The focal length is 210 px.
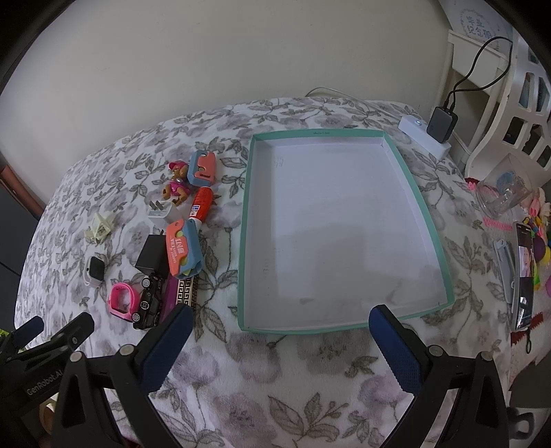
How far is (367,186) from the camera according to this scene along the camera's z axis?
27.7cm

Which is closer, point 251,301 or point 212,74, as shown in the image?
point 251,301

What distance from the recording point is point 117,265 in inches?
10.40

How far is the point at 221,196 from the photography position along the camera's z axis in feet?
0.982

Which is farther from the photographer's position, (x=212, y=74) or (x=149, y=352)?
(x=212, y=74)

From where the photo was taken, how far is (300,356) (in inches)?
7.52

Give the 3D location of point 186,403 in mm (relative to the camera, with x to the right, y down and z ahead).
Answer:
(-104, 180, 170)

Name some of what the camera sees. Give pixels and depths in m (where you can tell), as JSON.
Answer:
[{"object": "shallow teal-rimmed white cardboard tray", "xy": [245, 220], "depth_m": 0.250}, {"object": "phone", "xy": [525, 276]}]

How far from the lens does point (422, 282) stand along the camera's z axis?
205 mm

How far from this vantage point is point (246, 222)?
0.820 ft

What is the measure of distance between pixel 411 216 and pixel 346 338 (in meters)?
0.181

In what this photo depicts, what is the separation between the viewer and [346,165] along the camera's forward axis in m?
0.299

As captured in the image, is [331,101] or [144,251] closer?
[144,251]

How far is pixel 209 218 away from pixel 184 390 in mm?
226

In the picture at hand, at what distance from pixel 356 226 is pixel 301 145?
17.4cm

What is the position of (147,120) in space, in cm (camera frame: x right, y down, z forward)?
(-40.6, -37.5, 47.9)

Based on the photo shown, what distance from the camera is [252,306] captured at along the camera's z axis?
0.220 meters

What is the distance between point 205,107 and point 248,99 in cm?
12.5
